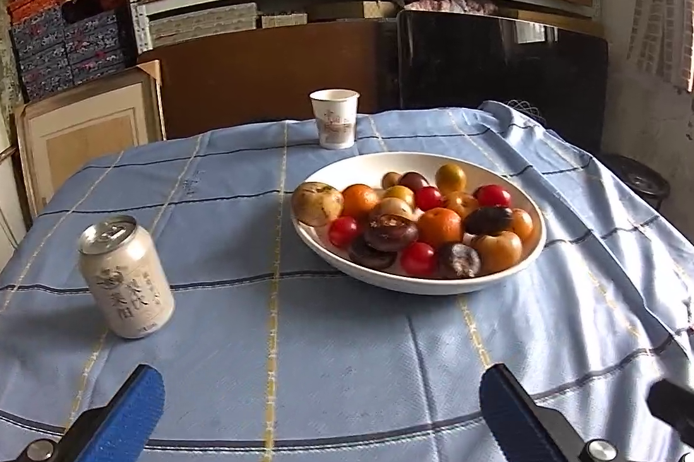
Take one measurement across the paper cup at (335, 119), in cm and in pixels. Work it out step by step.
Actual size: about 6.4 cm
Endpoints: (314, 119), (356, 119)
Apparent size = 356 - 314 = 42 px
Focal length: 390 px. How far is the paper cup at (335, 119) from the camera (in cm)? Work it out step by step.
Distance from the camera = focal length * actual size / apparent size = 390 * 6.4 / 42 = 59.4 cm
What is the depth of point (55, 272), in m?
0.378
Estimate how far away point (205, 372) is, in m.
0.276
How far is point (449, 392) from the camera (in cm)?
24.9
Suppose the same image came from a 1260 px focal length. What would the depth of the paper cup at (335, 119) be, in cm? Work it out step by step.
Distance from the camera = focal length * actual size / apparent size = 1260 * 6.4 / 42 = 192.0 cm
